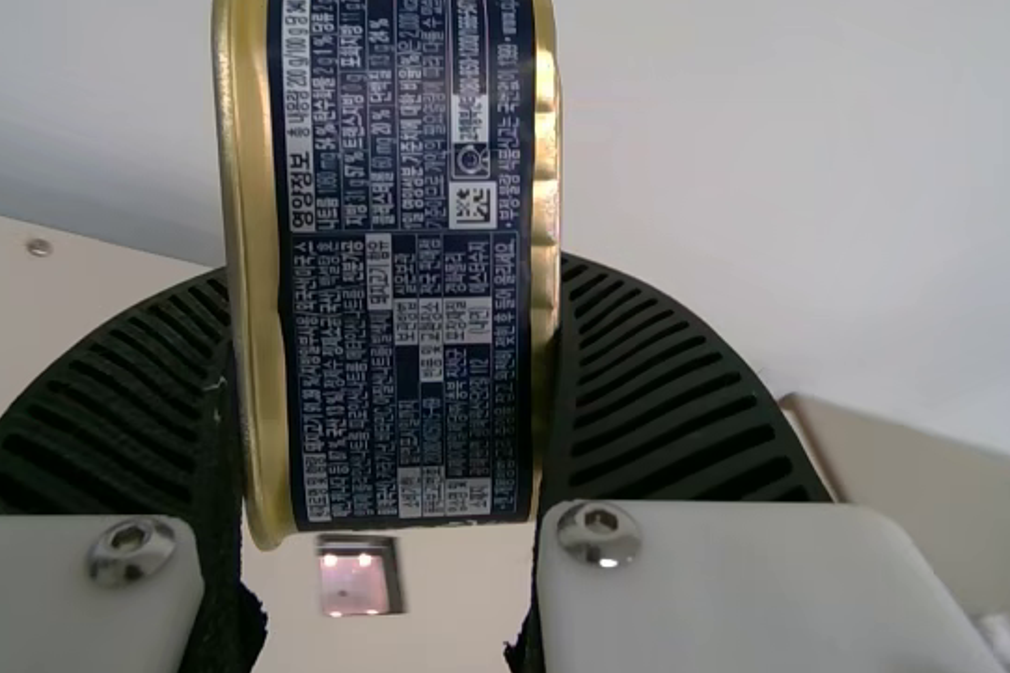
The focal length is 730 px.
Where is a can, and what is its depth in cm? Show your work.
Pixel: (388, 103)
Endpoints: (227, 256), (558, 234)
Size in pixels = √((558 − 227)² + (256 − 234)²) = 332 px
Actual size ≈ 4.7 cm
Distance = focal length × actual size / size in pixels = 730 × 4.7 / 332 = 10.3 cm
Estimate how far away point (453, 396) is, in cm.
10.7
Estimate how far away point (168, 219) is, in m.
0.553
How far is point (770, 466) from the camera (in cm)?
8.6
